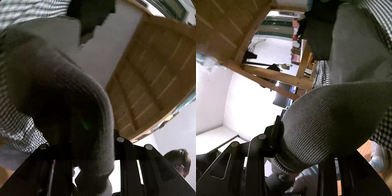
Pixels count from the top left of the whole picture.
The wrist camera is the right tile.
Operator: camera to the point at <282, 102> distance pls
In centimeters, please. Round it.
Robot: Approximately 195 cm.
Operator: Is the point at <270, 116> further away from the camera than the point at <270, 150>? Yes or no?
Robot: Yes.
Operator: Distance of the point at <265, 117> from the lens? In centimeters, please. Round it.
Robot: Roughly 220 cm.
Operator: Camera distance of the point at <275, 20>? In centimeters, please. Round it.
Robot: The depth is 150 cm.
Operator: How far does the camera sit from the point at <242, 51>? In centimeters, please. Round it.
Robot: I'd say 84 cm.
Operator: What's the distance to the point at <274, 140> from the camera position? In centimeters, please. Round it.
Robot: Estimated at 8 cm.
